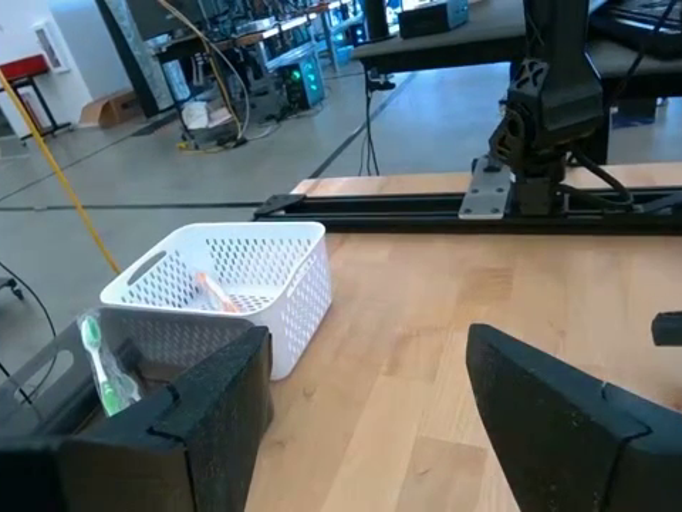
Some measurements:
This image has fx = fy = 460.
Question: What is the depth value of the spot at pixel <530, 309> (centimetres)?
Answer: 41.9 centimetres

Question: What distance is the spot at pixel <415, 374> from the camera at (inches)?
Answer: 15.0 inches

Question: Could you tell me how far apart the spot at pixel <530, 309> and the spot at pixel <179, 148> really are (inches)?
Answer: 184.1 inches

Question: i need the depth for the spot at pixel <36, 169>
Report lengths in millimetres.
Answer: 4935 millimetres

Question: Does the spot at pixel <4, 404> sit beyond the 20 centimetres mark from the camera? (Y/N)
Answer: Y

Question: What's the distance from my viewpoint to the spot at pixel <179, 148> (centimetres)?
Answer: 458.4 centimetres

